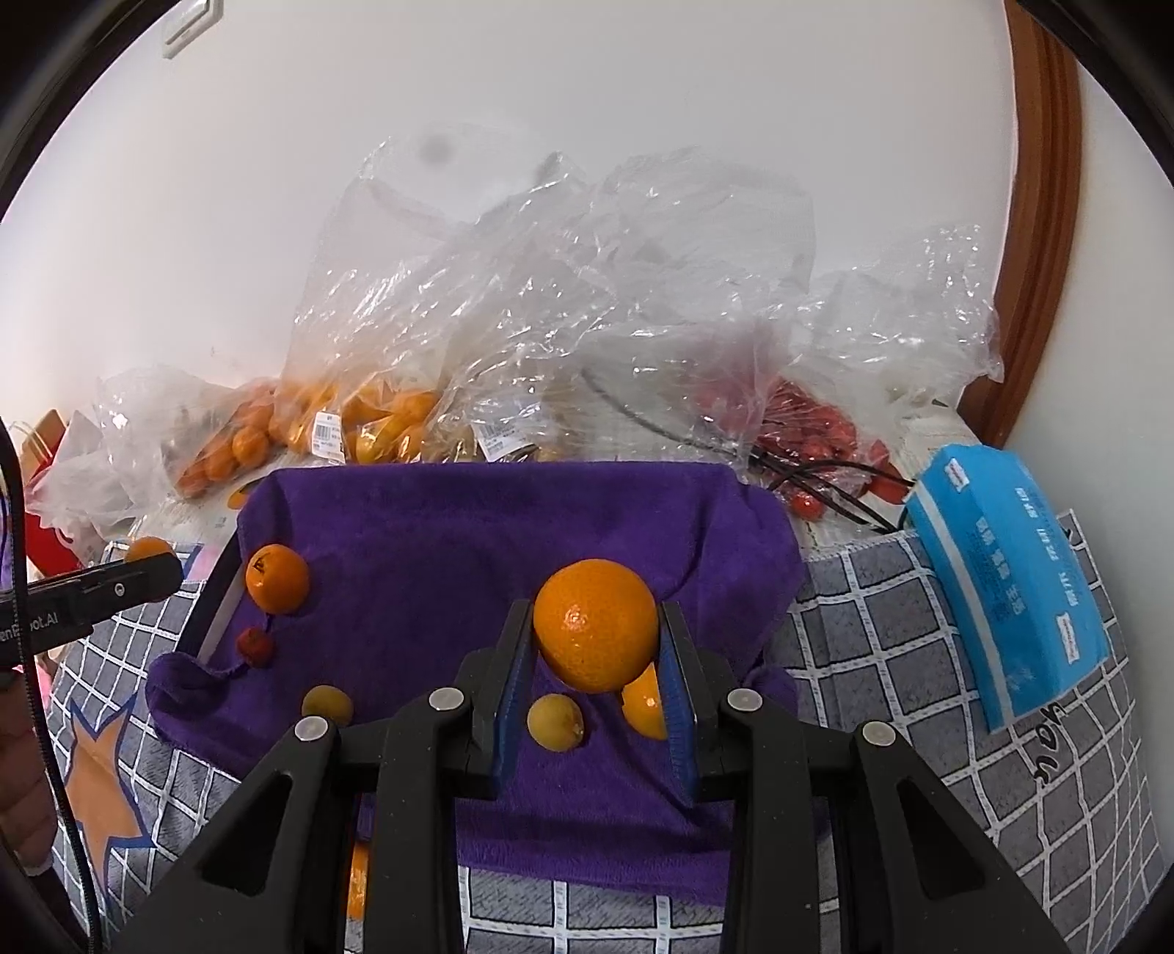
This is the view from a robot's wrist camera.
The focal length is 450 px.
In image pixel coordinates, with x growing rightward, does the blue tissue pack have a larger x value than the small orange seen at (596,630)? Yes
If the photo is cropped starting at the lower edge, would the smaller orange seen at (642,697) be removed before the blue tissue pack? Yes
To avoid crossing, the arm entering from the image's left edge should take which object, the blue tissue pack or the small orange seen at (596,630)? The small orange
